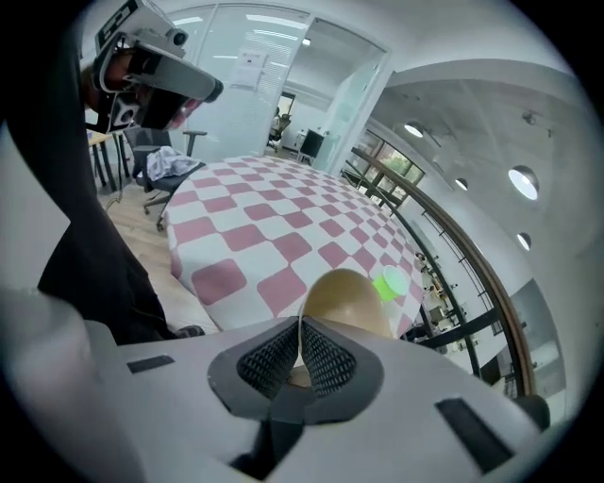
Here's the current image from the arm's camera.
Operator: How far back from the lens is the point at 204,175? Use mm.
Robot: 387 millimeters
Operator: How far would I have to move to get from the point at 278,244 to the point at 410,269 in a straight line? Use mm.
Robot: 487 millimeters
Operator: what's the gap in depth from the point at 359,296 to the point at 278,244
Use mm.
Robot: 163 millimeters
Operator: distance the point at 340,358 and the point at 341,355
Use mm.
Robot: 3 millimeters
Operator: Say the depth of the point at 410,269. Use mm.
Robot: 454 millimeters
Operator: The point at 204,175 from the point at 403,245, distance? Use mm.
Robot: 838 millimeters
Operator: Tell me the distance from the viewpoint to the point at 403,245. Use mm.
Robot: 562 millimeters
